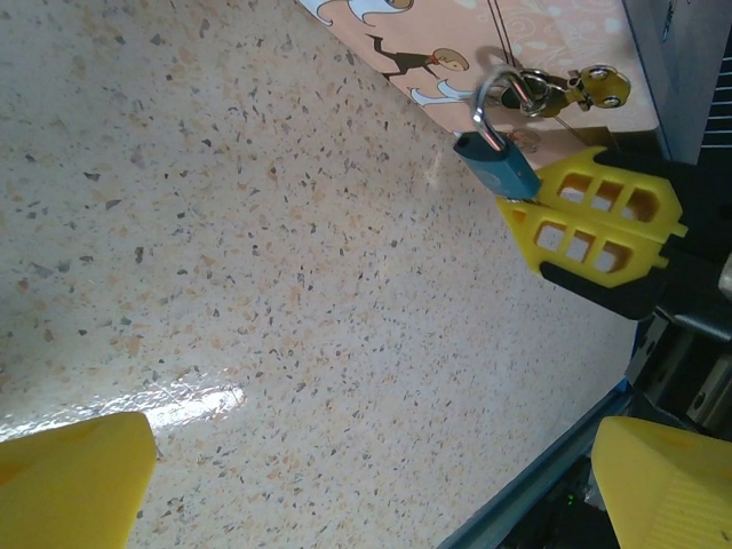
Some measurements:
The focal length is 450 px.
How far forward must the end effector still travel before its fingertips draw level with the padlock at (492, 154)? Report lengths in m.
Approx. 0.08 m
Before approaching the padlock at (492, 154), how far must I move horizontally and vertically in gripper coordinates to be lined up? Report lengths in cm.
Right by 4 cm, then up by 4 cm
